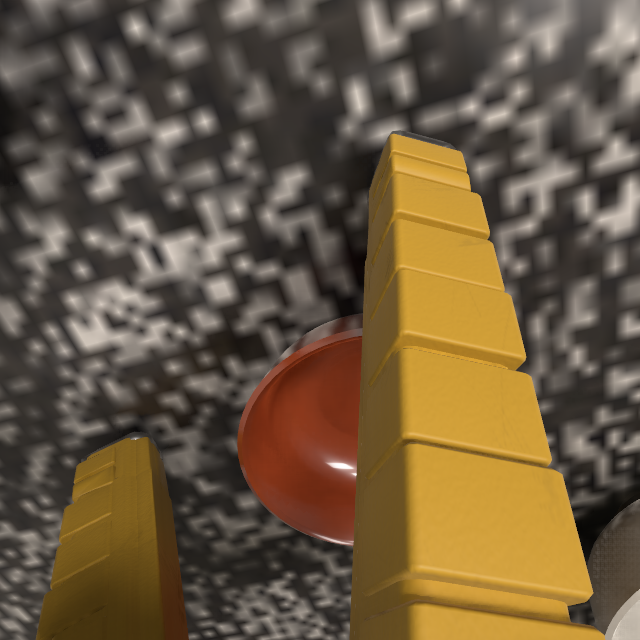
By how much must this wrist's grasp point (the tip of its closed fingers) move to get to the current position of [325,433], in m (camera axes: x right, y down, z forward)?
(-0.002, 0.010, -0.004)

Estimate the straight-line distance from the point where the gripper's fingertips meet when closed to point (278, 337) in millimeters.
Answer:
27

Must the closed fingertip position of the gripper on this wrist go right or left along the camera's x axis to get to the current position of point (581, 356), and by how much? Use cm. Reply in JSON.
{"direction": "right", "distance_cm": 7.3}

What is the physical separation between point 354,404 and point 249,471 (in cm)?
3.7

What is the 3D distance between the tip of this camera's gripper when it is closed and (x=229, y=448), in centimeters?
4.0

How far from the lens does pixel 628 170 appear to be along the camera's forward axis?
10.9 cm

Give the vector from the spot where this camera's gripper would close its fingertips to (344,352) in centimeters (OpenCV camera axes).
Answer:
(0.3, -1.6, -1.6)

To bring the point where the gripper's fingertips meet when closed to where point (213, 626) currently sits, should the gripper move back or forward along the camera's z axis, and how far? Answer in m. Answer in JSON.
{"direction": "forward", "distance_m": 0.054}

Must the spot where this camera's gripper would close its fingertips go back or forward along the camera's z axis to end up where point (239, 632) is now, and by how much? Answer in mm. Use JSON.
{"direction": "forward", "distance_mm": 56}

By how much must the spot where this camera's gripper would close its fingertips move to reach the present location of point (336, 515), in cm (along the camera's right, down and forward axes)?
(0.1, 3.1, -1.1)

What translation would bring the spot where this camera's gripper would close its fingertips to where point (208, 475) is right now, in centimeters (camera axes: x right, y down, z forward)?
(-4.3, 2.9, 1.5)

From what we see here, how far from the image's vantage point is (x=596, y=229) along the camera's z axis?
0.12 m

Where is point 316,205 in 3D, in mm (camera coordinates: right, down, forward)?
(-1, -29, 113)

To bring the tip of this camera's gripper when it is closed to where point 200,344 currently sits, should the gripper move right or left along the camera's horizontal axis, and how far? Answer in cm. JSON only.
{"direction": "left", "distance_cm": 3.9}

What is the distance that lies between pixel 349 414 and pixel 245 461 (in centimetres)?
3.6

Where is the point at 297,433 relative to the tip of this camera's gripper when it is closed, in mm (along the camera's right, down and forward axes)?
(-11, 9, -7)

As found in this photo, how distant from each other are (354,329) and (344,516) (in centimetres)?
6.4

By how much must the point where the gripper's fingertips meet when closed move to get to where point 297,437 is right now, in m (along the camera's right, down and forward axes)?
(-0.011, 0.010, -0.007)

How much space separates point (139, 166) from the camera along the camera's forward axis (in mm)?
109

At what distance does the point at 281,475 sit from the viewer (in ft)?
0.41
